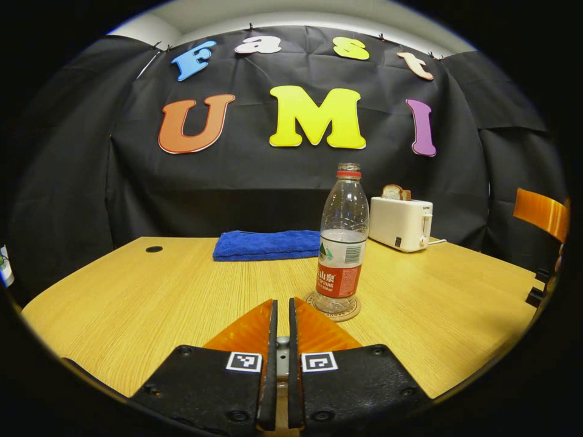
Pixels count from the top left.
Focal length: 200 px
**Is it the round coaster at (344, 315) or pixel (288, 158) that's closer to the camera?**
The round coaster at (344, 315) is nearer.

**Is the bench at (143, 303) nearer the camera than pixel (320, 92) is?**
Yes

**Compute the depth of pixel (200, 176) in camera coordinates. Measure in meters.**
0.586 meters, roughly.

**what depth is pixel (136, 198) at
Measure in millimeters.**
About 583 millimeters.

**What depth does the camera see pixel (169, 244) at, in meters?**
It's about 0.501 meters away.

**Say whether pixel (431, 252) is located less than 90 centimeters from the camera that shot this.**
Yes

